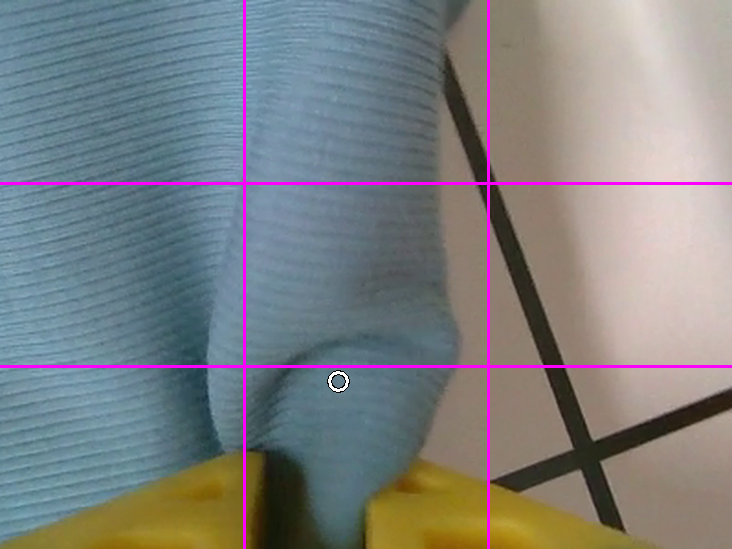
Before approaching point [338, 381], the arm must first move 0.3 cm right and 2.2 cm up.
